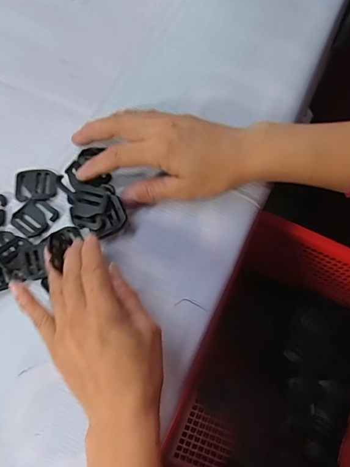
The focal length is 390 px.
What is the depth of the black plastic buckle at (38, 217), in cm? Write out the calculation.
Opposite edges: (49, 202), (20, 232)
Physical size: about 3.6 cm
Size in the image = sqrt((49 - 20)^2 + (232 - 202)^2) = 42 px
Distance from the camera = focal length * physical size / size in the image = 390 * 3.6 / 42 = 33.4 cm
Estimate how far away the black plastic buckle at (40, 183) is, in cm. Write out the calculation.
Opposite edges: (15, 185), (58, 185)
Physical size: about 3.8 cm
Size in the image = 58 - 15 = 43 px
Distance from the camera = focal length * physical size / size in the image = 390 * 3.8 / 43 = 34.5 cm
